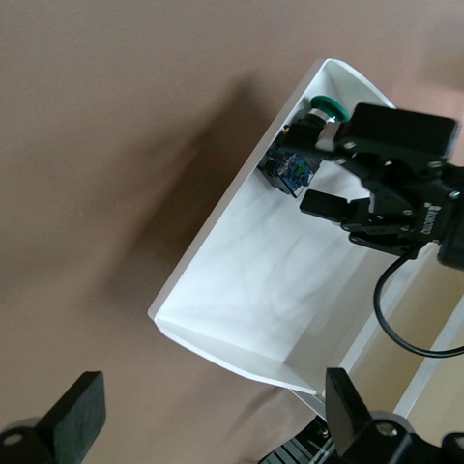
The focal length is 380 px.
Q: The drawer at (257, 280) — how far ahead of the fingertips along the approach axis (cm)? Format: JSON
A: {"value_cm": 22.2}
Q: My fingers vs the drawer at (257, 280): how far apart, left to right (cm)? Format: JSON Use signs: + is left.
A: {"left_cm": -2.7}
